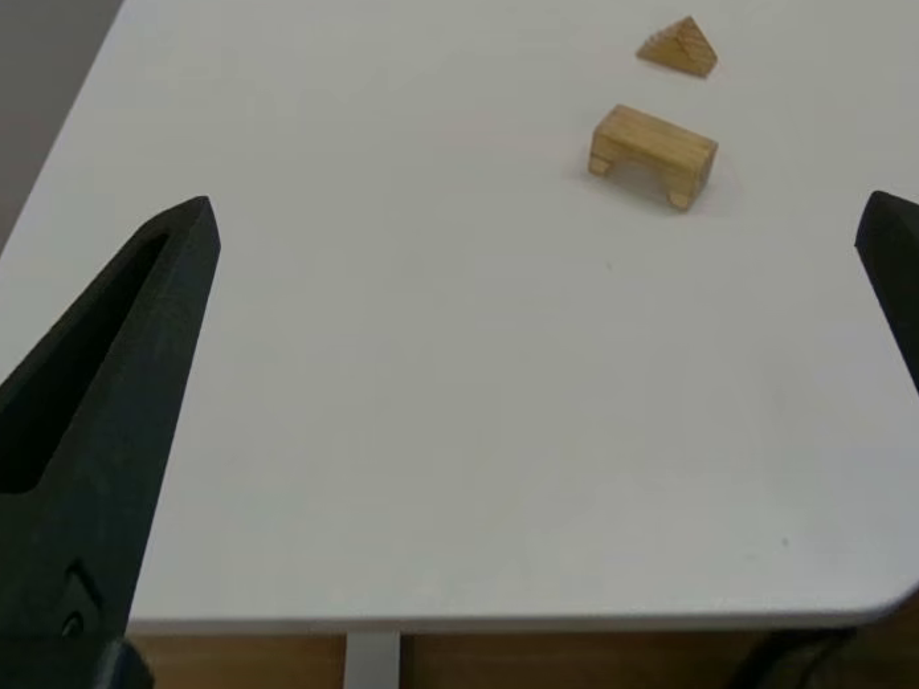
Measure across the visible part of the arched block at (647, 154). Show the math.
Physical size: about 6.4 cm
Endpoints: (593, 133), (705, 178)
Size in the image = sqrt((705 - 593)^2 + (178 - 133)^2) = 121 px
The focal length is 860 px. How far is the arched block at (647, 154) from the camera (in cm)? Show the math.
Depth = focal length * physical size / size in the image = 860 * 6.4 / 121 = 45.5 cm
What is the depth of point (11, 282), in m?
0.421
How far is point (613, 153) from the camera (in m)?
0.461
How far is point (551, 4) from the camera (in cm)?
58.4
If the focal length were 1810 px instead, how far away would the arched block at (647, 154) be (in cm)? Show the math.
Depth = focal length * physical size / size in the image = 1810 * 6.4 / 121 = 95.7 cm
